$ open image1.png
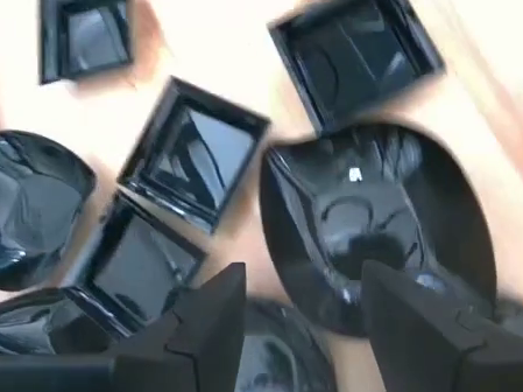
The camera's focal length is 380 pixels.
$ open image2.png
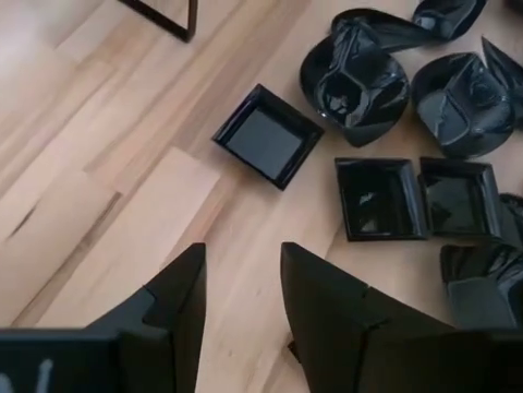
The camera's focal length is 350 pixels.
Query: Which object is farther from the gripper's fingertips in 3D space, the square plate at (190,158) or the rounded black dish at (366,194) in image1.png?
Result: the square plate
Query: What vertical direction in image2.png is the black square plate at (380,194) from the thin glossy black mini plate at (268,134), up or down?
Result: down
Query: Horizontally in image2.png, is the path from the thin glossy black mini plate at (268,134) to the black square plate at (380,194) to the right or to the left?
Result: right
